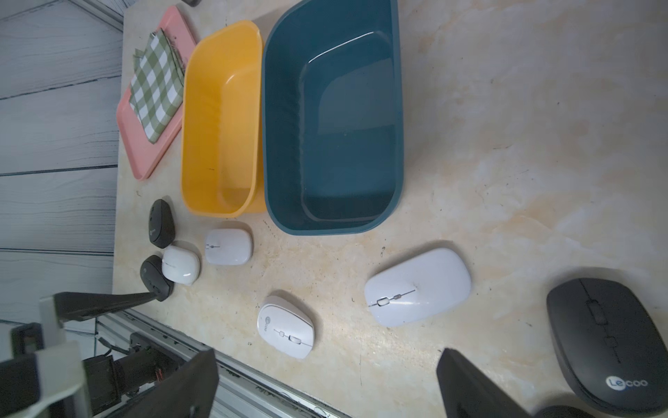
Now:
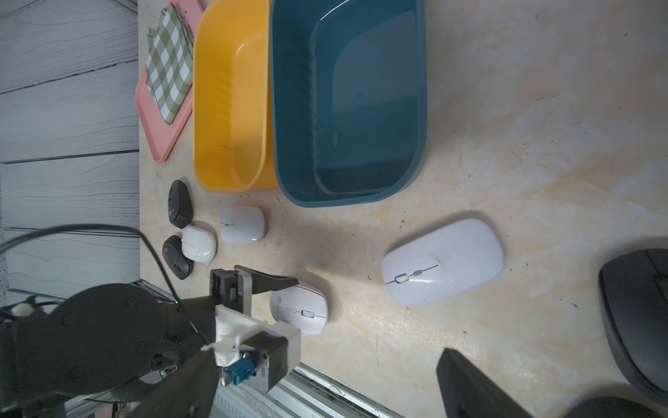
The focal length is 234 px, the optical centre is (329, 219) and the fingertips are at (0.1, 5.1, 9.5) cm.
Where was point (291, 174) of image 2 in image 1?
[280, 201]
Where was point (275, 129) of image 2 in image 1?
[266, 156]
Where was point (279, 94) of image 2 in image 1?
[270, 128]
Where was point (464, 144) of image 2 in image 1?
[436, 182]
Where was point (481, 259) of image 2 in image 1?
[452, 284]
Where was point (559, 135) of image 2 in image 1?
[512, 179]
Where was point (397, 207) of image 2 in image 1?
[378, 235]
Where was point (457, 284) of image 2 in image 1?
[432, 306]
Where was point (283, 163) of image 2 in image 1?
[272, 190]
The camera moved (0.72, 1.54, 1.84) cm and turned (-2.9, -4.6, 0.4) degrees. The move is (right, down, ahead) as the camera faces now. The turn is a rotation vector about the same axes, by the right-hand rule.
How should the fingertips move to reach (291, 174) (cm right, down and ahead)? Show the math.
In image 1: (280, 201)
Lens distortion: small, but non-square pixels can throw off triangulation
Estimated depth ≈ 27.5 cm
Right of the camera ≈ -4.4 cm
Down from the camera ≈ -5.0 cm
From the fingertips = (right, down, depth) - fingertips = (-4.4, -5.0, 27.5) - (0.1, 5.1, 9.5) = (-4.5, -10.1, 18.0) cm
Between the fingers? no
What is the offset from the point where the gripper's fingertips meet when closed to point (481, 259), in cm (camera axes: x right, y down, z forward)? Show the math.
In image 1: (452, 284)
Lens distortion: small, but non-square pixels can throw off triangulation
Estimated depth ≈ 20.3 cm
Right of the camera ≈ 13.2 cm
Down from the camera ≈ 3.2 cm
From the fingertips = (right, down, depth) - fingertips = (13.2, 3.2, 20.3) - (0.1, 5.1, 9.5) = (13.1, -1.9, 10.8) cm
Between the fingers? no
